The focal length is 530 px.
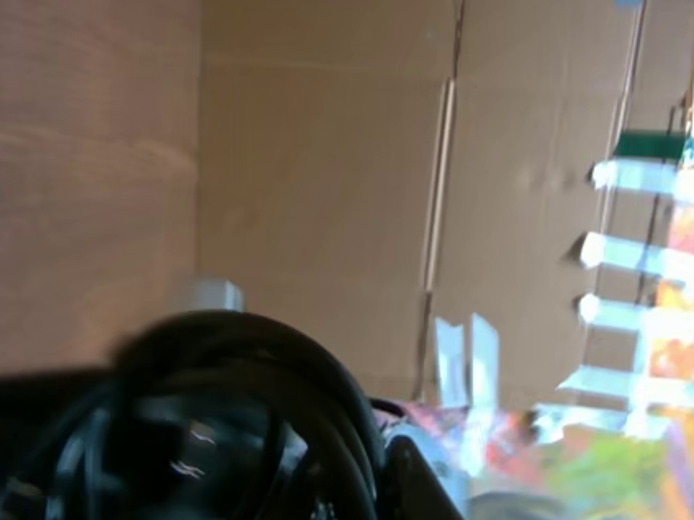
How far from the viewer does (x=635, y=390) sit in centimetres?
97.2

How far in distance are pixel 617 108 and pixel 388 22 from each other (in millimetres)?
420

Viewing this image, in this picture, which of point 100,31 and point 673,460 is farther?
point 673,460

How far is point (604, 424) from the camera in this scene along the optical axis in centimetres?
98.9

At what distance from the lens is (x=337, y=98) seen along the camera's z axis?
3.052ft

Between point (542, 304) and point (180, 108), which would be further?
point (542, 304)

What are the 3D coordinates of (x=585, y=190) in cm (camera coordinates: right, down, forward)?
(42.1, -12.3, 91.9)

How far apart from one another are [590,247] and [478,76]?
36.3 centimetres

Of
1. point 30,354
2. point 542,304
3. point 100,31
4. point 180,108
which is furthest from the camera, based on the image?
point 542,304

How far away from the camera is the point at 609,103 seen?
0.893 m

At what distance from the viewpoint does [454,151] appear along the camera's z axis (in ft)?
3.043

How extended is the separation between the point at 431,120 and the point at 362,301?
347mm

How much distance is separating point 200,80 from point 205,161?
137 mm

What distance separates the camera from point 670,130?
0.892 m

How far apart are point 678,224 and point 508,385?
421mm

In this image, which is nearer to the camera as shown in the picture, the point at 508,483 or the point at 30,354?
the point at 30,354

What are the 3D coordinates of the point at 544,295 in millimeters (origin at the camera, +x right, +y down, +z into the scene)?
(361, 64, 956)

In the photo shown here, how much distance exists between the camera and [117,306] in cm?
70.5

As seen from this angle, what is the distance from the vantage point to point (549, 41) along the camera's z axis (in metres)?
0.886

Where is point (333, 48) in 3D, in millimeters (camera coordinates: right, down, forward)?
(-23, -363, 918)

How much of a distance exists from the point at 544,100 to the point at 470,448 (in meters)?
0.659

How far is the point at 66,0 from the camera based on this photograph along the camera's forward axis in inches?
21.50

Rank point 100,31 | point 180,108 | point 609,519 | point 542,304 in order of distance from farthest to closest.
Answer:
1. point 609,519
2. point 542,304
3. point 180,108
4. point 100,31
